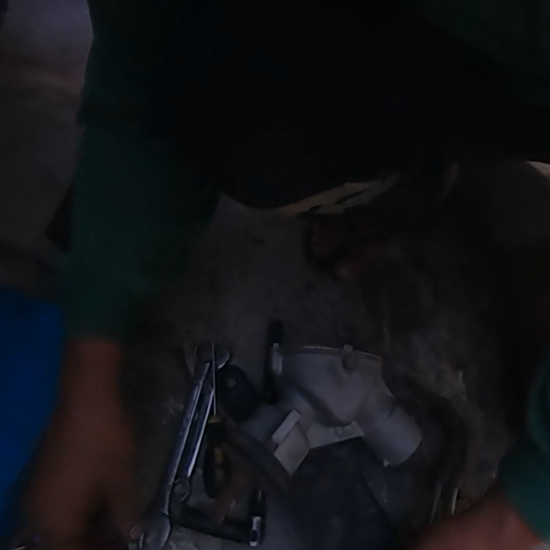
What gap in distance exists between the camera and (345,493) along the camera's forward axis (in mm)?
417

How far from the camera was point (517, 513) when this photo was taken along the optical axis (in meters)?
0.286

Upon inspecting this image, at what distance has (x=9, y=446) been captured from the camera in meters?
0.384

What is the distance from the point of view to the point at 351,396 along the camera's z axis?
1.190 feet

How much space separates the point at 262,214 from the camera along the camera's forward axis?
61.0cm

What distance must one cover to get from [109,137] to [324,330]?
323 millimetres

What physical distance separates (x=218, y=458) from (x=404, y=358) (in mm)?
242

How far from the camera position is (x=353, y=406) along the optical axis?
14.26 inches

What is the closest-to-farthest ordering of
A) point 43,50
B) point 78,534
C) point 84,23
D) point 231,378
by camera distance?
point 78,534 → point 231,378 → point 43,50 → point 84,23

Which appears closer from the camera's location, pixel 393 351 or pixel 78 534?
pixel 78 534

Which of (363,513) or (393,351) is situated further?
(393,351)

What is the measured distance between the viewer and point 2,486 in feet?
1.212

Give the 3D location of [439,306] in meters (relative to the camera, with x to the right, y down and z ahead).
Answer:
(0.209, 0.041, 0.539)

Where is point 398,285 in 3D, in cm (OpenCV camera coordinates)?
(16.1, 1.3, 55.0)

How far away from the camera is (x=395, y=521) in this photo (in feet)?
1.388

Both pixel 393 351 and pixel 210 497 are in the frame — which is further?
pixel 393 351

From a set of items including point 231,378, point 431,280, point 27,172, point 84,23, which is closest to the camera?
point 231,378

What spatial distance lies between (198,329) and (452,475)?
0.311 m

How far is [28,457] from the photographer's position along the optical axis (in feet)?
1.242

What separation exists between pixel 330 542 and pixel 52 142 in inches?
39.70

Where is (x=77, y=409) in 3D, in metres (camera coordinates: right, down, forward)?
(-0.153, 0.104, 0.326)

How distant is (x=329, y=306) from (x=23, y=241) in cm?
43.6
